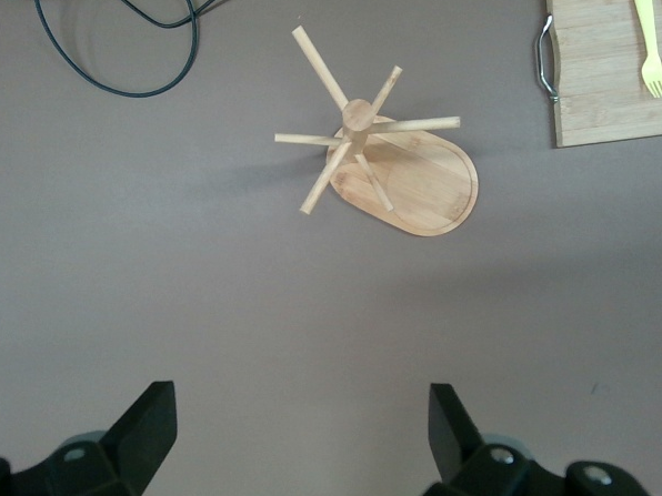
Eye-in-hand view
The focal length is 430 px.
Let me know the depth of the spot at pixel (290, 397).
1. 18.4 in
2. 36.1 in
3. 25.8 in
3. 25.8 in
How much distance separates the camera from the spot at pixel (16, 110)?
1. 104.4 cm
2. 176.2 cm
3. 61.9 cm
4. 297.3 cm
3. 61.9 cm
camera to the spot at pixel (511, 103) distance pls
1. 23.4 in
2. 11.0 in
1. 23.4 in
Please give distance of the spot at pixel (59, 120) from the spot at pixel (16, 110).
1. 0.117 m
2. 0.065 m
2. 0.065 m
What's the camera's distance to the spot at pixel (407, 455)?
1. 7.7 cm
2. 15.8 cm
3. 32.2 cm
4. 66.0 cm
4. 66.0 cm
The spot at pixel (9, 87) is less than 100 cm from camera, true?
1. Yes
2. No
1. Yes
